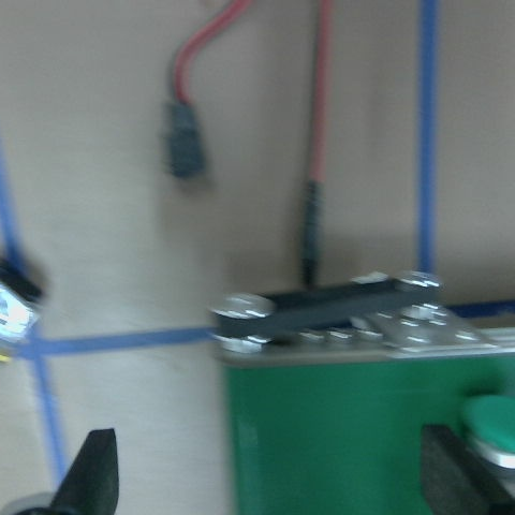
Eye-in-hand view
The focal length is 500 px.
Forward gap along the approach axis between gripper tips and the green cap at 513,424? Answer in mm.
74 millimetres.
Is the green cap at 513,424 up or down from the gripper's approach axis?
Down.
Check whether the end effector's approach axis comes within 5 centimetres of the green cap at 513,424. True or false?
false
